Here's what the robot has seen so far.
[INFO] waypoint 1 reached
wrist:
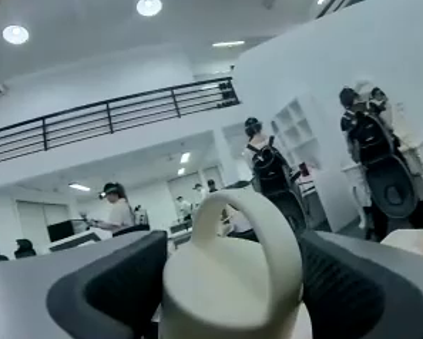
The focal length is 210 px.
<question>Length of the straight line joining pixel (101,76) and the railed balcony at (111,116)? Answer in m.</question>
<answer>1.18</answer>
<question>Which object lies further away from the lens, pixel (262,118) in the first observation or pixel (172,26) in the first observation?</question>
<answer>pixel (172,26) in the first observation</answer>
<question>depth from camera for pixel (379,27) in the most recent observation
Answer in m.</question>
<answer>1.48</answer>
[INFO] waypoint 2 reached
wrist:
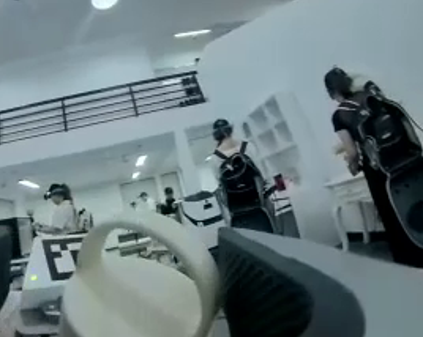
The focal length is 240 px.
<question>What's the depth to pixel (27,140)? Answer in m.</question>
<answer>3.61</answer>
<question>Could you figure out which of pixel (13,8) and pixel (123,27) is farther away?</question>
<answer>pixel (123,27)</answer>
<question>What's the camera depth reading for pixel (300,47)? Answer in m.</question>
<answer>2.61</answer>
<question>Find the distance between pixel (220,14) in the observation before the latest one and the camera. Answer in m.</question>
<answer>5.27</answer>
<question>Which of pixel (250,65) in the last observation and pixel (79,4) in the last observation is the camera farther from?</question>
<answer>pixel (79,4) in the last observation</answer>
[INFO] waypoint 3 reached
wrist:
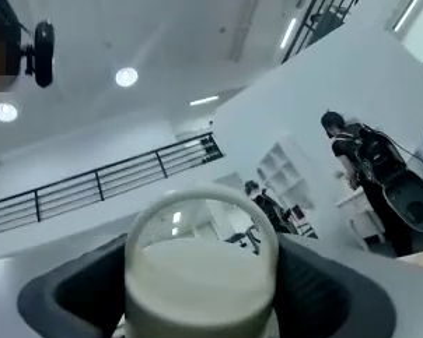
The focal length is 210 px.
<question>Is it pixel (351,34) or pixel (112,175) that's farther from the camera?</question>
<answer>pixel (112,175)</answer>
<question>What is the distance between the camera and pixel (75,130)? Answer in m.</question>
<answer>5.28</answer>
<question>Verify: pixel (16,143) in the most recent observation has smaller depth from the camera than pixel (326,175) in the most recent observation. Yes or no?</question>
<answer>No.</answer>
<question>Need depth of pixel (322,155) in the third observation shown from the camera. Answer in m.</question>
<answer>2.59</answer>
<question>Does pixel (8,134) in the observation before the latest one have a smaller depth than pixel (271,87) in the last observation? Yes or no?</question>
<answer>No.</answer>
